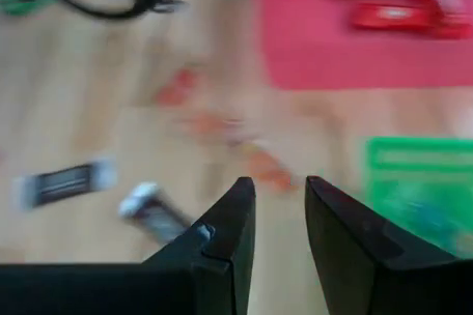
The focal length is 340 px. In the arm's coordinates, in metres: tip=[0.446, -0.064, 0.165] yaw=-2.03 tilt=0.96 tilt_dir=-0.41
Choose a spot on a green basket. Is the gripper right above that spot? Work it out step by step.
Green basket: pixel (456, 190)
Where the gripper would land: (286, 290)
Error right in the image ≈ 0.140 m
Error up in the image ≈ 0.071 m
Image right, in the arm's axes = (cos(yaw), sin(yaw)) = (cos(-2.03), sin(-2.03)) = (-0.443, -0.896)
Image up, in the arm's axes = (-sin(yaw), cos(yaw)) = (0.896, -0.443)
Move = error right × image right + error up × image up = 0.140 × (-0.443, -0.896) + 0.071 × (0.896, -0.443) = (0.002, -0.157) m
Target = tip + move = (0.446, -0.064) + (0.002, -0.157) = (0.448, -0.221) m
Length of the move = √(0.002² + (-0.157)²) = 0.157 m
Lined up (within 0.02 m)? 0.157 ≥ 0.02, so no
